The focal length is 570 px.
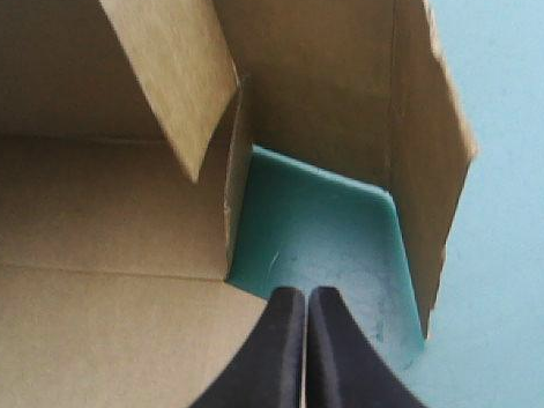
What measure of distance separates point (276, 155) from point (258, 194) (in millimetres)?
33

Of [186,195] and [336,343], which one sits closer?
[336,343]

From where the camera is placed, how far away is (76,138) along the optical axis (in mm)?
409

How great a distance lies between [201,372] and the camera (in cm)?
33.4

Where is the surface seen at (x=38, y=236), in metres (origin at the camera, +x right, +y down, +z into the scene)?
(-0.153, 0.021, 0.387)

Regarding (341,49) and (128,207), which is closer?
(341,49)

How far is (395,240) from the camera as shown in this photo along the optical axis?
357 mm

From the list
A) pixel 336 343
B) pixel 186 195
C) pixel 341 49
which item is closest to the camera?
pixel 336 343

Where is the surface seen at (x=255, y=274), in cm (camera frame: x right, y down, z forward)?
(-1.0, 4.4, 36.1)

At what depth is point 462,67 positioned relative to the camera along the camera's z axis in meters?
0.407

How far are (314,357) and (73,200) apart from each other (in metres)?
0.332

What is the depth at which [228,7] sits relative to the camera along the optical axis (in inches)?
11.07

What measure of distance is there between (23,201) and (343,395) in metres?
0.367

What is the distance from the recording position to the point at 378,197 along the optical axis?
37.2 cm

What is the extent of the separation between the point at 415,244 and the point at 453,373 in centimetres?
7.3

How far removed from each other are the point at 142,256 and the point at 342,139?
0.483 feet

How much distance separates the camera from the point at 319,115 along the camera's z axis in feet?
1.088

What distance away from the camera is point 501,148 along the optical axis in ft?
1.229

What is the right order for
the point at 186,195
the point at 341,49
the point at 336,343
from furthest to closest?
the point at 186,195, the point at 341,49, the point at 336,343

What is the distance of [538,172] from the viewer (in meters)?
0.363

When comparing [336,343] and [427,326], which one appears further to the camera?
[427,326]

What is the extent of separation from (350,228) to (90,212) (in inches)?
6.83

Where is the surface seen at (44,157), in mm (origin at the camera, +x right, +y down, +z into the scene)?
(-160, -33, 413)
